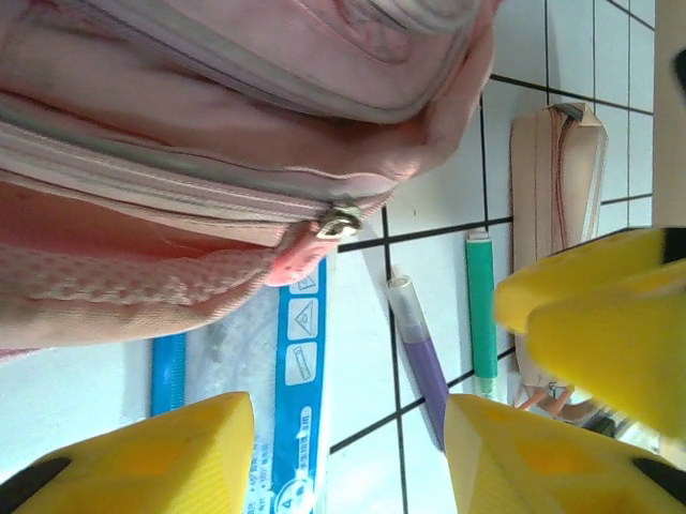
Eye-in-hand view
Using depth, how far is the spot at 210,302 from the spot at 222,433 (centimeters)? Round it. Digits only.
Answer:
4
Find the distance between the spot at 492,72 and the camera. (in centimeters) Round it. Digits only.
Answer:
29
How far does the camera sit from the spot at 245,427 (centimeters)? Round it. Digits only.
Answer:
9
how far is it the spot at 312,485 to the spot at 492,72
(in centimeters) Round it. Digits only.
Answer:
28
